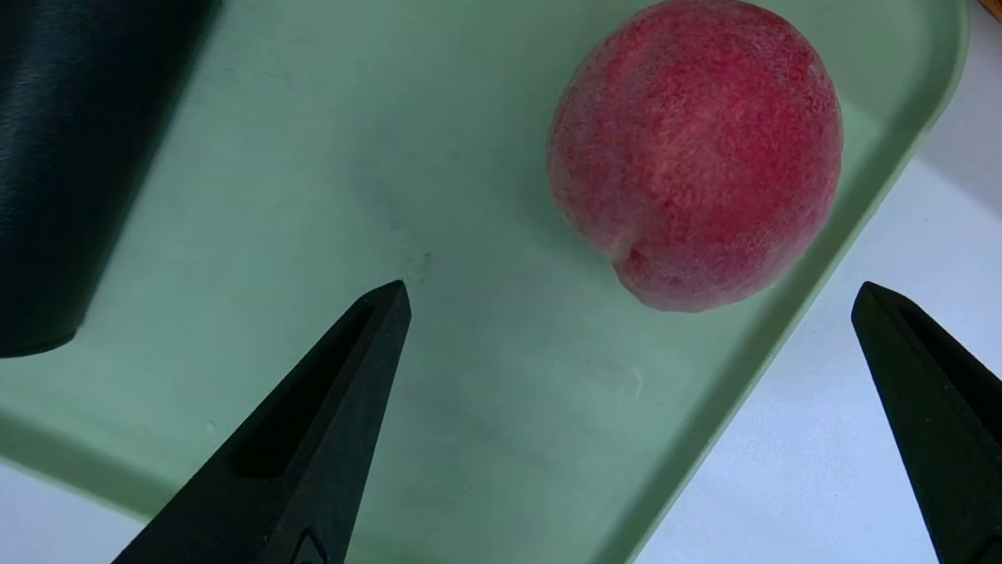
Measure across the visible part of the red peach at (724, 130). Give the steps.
Physical size ≈ 6.2 cm
Endpoints: (592, 244), (816, 52)
Size in pixels = sqrt((816 - 592)^2 + (244 - 52)^2) = 295 px
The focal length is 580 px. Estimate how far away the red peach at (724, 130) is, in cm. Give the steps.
Distance from the camera = focal length * physical size / size in pixels = 580 * 6.2 / 295 = 12.2 cm
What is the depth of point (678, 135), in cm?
11.1
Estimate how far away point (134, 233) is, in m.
0.17
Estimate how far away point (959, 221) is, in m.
0.19
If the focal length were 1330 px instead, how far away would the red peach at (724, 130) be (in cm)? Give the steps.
Distance from the camera = focal length * physical size / size in pixels = 1330 * 6.2 / 295 = 28.0 cm
